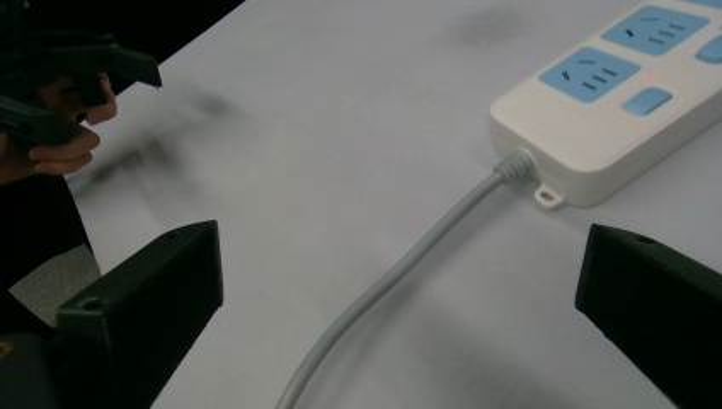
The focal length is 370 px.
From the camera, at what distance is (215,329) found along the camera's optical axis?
215 mm

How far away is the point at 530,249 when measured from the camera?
174mm

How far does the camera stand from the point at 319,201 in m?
0.245

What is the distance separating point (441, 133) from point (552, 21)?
0.125 m

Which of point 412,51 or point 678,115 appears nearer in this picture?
point 678,115

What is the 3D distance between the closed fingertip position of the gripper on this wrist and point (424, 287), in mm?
82

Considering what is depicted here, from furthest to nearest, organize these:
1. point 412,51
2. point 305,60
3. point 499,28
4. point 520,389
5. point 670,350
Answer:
point 305,60, point 412,51, point 499,28, point 520,389, point 670,350

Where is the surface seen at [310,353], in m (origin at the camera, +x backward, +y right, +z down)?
(-0.167, -0.022, 0.068)

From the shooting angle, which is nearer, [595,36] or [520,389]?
[520,389]

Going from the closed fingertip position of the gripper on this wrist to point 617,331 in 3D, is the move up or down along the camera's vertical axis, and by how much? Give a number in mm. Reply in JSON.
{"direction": "down", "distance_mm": 22}

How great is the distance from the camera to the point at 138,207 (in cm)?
32.2

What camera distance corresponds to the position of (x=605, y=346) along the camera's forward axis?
0.464 ft

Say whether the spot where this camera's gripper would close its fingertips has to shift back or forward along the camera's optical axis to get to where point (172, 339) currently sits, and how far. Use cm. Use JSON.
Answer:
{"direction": "back", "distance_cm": 4.0}

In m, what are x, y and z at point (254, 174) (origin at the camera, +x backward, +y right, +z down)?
(-0.288, -0.082, -0.023)

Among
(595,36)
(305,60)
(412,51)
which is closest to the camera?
(595,36)

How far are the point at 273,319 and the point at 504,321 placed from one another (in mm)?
120

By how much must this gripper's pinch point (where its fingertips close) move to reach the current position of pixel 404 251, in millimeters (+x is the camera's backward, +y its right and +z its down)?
(-87, 15, 19)

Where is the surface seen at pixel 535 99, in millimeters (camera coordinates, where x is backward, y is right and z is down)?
(-191, 91, -54)

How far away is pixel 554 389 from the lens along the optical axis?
0.458 feet

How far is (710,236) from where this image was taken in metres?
0.149

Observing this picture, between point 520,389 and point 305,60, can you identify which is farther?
point 305,60

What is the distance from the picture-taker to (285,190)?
0.867ft

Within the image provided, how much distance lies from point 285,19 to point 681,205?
0.439m

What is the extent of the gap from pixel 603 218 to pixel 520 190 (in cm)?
4.0

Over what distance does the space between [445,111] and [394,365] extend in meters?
0.165

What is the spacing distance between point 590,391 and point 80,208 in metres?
0.424

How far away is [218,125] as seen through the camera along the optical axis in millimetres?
357
